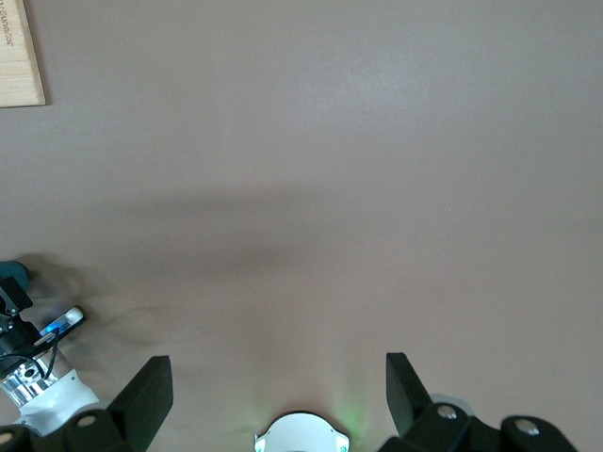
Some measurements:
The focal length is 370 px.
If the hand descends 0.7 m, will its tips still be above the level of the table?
no

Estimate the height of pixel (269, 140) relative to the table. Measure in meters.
approx. 0.000 m

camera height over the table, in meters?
approx. 0.601 m

